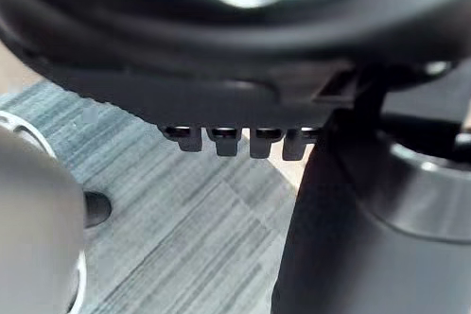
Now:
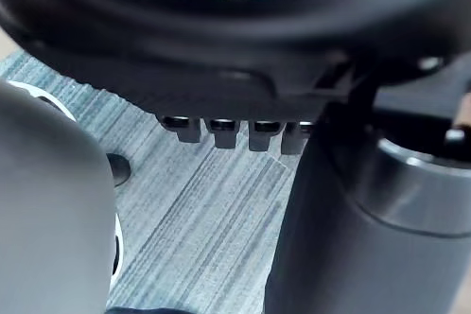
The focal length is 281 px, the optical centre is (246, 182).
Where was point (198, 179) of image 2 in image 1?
[180, 230]
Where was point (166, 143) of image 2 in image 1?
[156, 191]
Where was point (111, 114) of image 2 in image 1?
[105, 157]
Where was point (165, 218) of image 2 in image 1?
[138, 267]
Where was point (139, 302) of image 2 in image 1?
out of view
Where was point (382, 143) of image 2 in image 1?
on the gripper
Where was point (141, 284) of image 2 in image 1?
out of view
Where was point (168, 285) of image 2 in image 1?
out of view
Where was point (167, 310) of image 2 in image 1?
out of view
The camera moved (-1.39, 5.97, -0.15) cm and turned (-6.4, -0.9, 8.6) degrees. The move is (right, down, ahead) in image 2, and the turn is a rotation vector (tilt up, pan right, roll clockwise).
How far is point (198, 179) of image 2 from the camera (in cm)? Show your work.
Same point in image 1: (180, 230)
Lens distortion: small
Corrected for the turn = (180, 230) rotated by (6.4, 0.9, -8.6) degrees = (191, 207)
Shift in y = 207 - 179 = 28 px
Pixels from centre = 207 - 182 = 25 px
Depth = (focal length * move down - pixels from centre * move ahead) / shift = (281 * 5.97 - 25 * (-0.15)) / 28 = (1677.57 - (-3.75)) / 28 = 1681.32 / 28 = 60.0 cm
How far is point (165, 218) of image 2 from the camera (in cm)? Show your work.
Same point in image 1: (138, 267)
Lens distortion: small
Corrected for the turn = (138, 267) rotated by (6.4, 0.9, -8.6) degrees = (157, 248)
Shift in y = 248 - 218 = 30 px
Pixels from centre = 248 - 182 = 66 px
Depth = (focal length * move down - pixels from centre * move ahead) / shift = (281 * 5.97 - 66 * (-0.15)) / 30 = (1677.57 - (-9.9)) / 30 = 1687.47 / 30 = 56.2 cm
